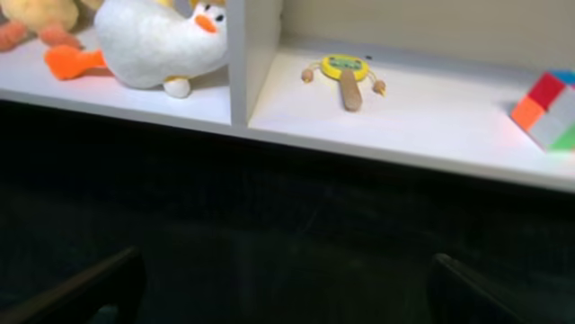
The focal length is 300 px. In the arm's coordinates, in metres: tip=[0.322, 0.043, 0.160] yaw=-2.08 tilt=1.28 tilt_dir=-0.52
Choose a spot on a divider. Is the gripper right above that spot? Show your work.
Divider: at (253, 54)
Where the gripper would land: below the image
Offset right in the image ≈ -0.029 m
Offset up in the image ≈ 0.174 m
Image right, in the arm's axes = (cos(yaw), sin(yaw)) = (cos(-2.08), sin(-2.08)) = (-0.487, -0.873)
Image up, in the arm's axes = (-sin(yaw), cos(yaw)) = (0.873, -0.487)
Move = offset right × image right + offset up × image up = -0.029 × (-0.487, -0.873) + 0.174 × (0.873, -0.487) = (0.166, -0.059) m
Target = tip + move = (0.322, 0.043) + (0.166, -0.059) = (0.488, -0.016) m
Distance to move = √(0.166² + (-0.059)²) = 0.176 m
Lined up (within 0.02 m)? 0.176 ≥ 0.02, so no
